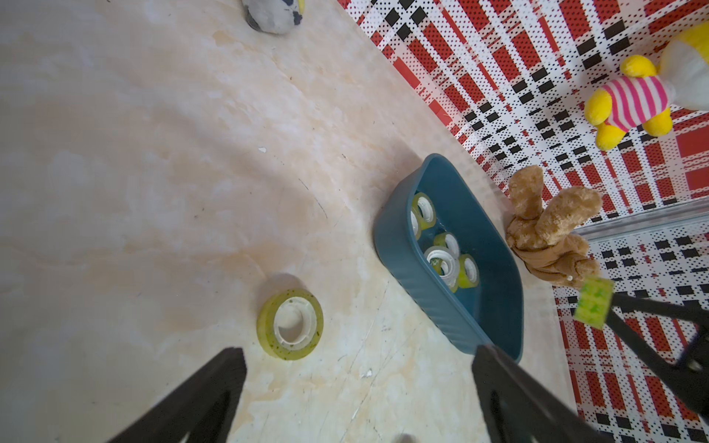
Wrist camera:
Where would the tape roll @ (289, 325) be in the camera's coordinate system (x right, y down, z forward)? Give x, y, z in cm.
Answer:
-5.5, 8.1, 20.1
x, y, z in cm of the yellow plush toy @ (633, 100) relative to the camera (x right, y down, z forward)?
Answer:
42.4, -17.0, 38.0
